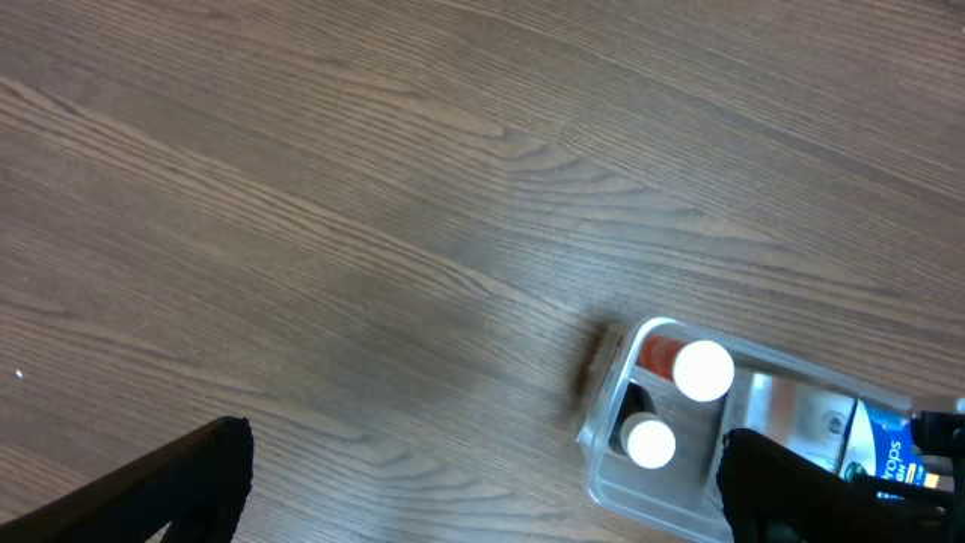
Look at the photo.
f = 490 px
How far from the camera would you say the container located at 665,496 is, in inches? Approx. 16.3 inches
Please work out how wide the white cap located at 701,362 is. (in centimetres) Approx. 3.4 centimetres
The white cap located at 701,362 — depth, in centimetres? Approx. 27.7 centimetres
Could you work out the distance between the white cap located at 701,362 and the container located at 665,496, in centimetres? Approx. 19.8 centimetres
